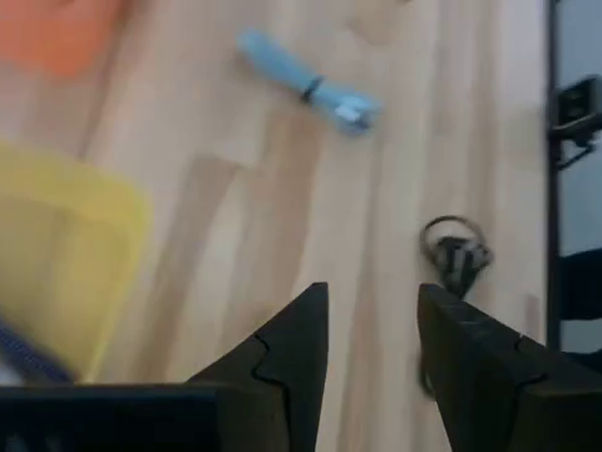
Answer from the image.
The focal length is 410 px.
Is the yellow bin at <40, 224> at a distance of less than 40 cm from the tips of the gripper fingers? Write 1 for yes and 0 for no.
1

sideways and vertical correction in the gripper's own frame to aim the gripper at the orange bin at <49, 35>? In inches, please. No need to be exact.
Left 7 in, up 3 in.

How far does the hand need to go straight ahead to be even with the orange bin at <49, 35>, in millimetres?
170 mm.

